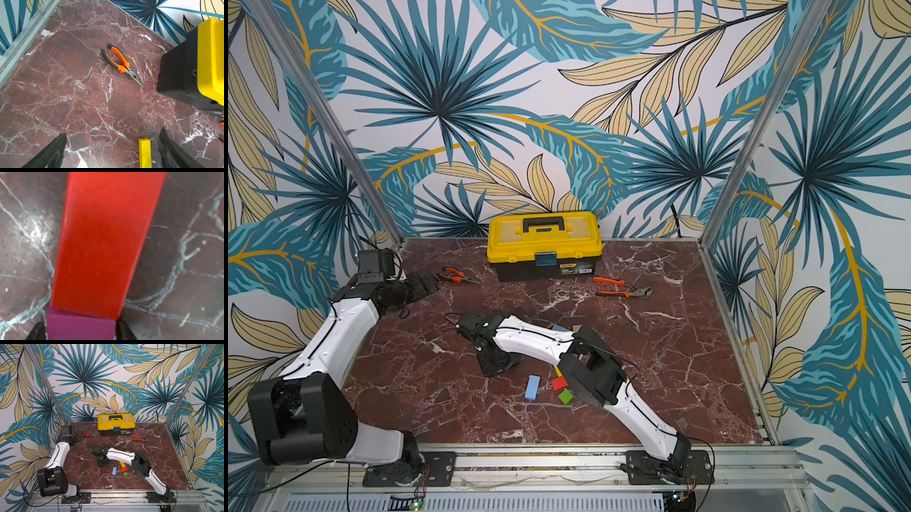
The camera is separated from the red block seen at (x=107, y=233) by 6.1 cm.
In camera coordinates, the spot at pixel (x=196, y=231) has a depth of 8.1 cm.
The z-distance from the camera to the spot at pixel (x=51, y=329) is 8.1 cm.
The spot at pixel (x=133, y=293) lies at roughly 9.4 cm from the camera.
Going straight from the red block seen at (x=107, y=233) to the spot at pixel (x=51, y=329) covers 5.0 cm.
